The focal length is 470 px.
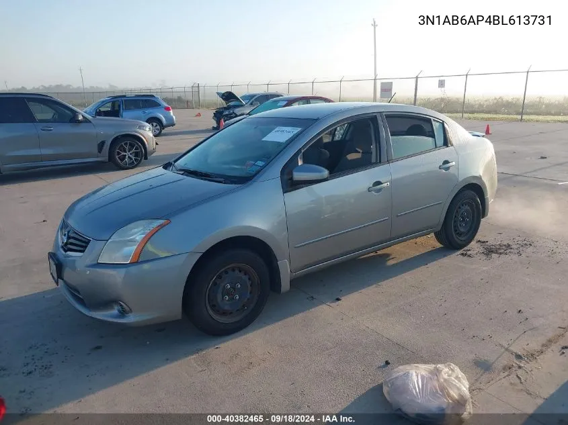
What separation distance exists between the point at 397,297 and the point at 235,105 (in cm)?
1738

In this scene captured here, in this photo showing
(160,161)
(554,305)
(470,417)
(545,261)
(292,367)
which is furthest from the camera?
(160,161)

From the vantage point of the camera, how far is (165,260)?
10.8ft

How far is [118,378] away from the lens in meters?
3.22

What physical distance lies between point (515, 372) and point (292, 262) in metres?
1.80

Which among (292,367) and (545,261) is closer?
(292,367)

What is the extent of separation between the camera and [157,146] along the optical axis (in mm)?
15281

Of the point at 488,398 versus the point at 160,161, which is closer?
the point at 488,398

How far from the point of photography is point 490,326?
12.3ft

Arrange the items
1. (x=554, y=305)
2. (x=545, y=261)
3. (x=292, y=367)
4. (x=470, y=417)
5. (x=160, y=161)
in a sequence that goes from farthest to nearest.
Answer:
1. (x=160, y=161)
2. (x=545, y=261)
3. (x=554, y=305)
4. (x=292, y=367)
5. (x=470, y=417)

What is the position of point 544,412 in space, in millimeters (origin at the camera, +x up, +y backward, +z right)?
(-1185, -2783, 1539)

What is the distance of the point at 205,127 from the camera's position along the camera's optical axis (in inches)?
877

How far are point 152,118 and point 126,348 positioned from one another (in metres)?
16.1

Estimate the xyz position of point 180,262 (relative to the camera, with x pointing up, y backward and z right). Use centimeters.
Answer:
(-36, -333, -73)

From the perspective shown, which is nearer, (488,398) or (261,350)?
(488,398)

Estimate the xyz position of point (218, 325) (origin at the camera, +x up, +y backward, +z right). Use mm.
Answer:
(-871, -3607, -505)

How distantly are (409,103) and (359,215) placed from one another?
3697 cm

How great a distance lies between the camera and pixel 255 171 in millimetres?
3895

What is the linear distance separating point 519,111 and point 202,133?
22842mm

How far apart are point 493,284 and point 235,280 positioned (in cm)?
252

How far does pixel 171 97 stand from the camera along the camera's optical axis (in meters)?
51.3

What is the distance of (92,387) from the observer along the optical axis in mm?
3119

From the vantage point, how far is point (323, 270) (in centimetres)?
488
